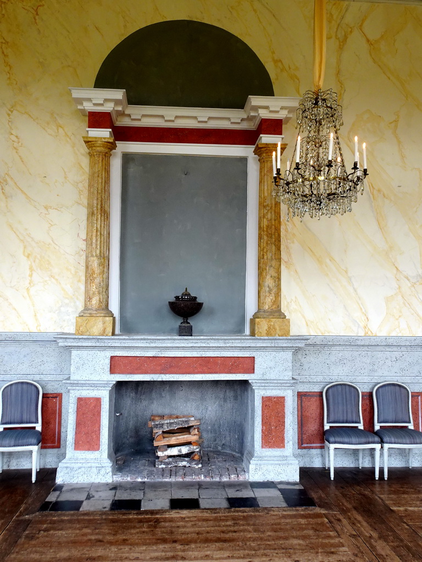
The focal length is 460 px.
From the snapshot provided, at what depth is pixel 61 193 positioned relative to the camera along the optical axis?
5.02 m

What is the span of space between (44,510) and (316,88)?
394cm

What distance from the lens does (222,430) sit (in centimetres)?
514

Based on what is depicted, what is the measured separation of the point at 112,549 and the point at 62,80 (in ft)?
14.9

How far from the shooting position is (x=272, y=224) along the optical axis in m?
4.86

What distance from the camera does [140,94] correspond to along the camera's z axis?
5.09 metres

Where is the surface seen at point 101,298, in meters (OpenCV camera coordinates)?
(-1.11, 0.18, 4.72)

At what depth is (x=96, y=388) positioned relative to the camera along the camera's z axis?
4.44m

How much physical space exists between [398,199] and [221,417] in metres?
3.18

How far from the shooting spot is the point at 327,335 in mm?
5113

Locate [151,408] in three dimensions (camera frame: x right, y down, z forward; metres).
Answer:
(-0.65, 1.40, 5.10)

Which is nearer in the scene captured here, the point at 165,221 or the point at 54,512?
the point at 54,512

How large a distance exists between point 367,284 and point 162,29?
3637 millimetres

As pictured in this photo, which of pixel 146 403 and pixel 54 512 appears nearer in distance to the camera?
pixel 54 512

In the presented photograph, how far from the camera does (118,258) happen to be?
5020 mm

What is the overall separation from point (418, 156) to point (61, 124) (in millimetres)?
4021

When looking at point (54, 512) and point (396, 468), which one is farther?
point (396, 468)

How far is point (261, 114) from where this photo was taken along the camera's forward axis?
480 cm

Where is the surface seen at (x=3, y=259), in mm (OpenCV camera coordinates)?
(-2209, -225, 4934)

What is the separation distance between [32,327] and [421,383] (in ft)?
14.0

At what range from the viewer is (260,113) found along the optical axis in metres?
4.79
